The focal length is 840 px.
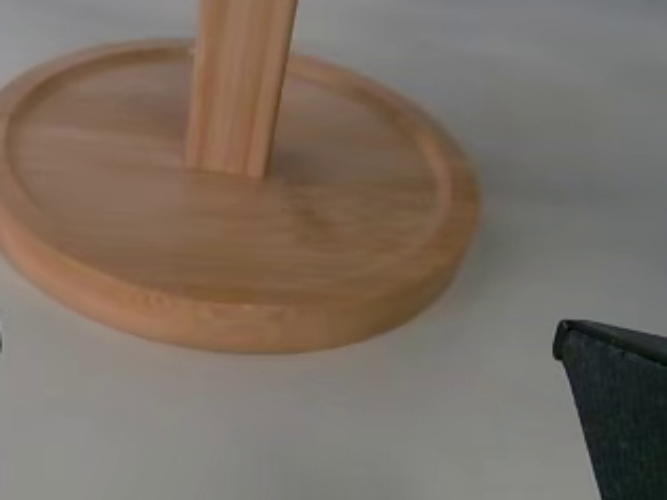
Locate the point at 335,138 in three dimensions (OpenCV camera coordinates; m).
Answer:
(0.000, -0.031, 0.238)

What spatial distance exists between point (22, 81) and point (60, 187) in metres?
0.048

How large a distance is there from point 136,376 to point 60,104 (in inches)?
3.58

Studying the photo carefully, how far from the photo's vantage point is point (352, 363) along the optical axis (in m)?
0.186

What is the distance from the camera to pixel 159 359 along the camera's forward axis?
174 mm

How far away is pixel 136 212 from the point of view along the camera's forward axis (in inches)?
7.53

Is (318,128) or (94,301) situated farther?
(318,128)

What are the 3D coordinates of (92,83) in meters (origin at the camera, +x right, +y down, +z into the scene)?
(-0.069, -0.048, 0.234)

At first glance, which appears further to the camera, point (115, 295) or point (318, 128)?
point (318, 128)

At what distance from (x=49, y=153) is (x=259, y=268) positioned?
0.064 metres

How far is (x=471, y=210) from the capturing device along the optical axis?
22.0cm

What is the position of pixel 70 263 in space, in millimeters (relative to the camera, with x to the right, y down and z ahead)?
(-56, 3, 173)

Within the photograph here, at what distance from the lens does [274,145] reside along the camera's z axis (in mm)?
228

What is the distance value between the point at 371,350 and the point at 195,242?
4.6cm

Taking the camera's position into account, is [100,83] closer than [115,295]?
No

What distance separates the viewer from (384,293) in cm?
18.7

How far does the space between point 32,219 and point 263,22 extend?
6.8 centimetres

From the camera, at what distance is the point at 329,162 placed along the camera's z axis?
0.227 meters

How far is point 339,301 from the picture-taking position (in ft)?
0.594

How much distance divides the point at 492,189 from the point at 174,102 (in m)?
0.097

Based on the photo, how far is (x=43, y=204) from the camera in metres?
0.187
